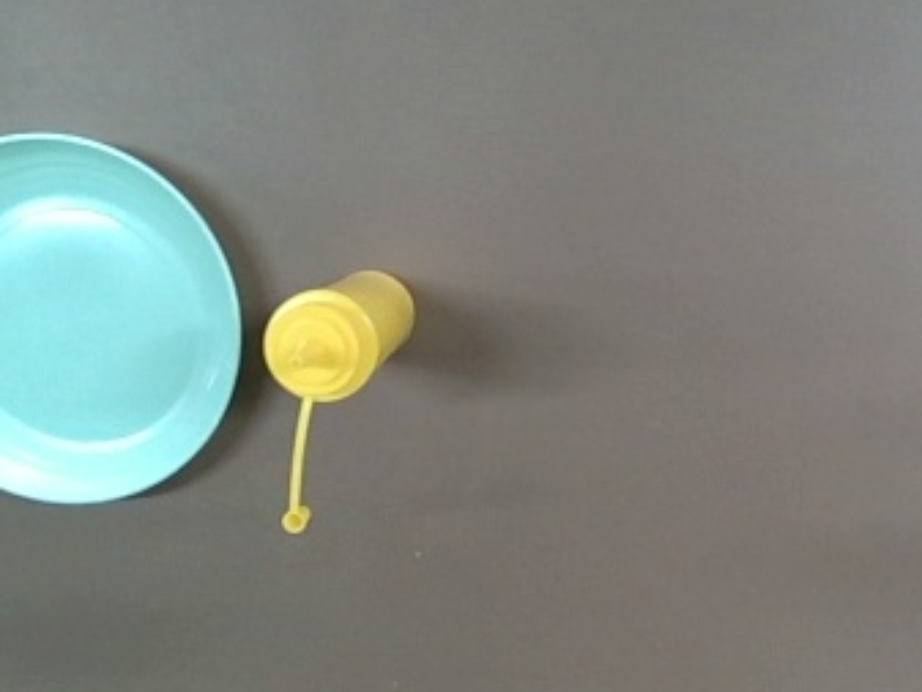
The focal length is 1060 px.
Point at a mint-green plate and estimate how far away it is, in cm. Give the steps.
Location: (56, 313)
Endpoints: (56, 135), (56, 501)
Size in the image = 501 − 135 = 366 px
Actual size ≈ 19.9 cm
Distance from the camera = focal length × actual size / size in the image = 1060 × 19.9 / 366 = 57.6 cm
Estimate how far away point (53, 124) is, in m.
0.567
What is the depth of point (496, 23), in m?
0.554
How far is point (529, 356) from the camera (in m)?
0.589
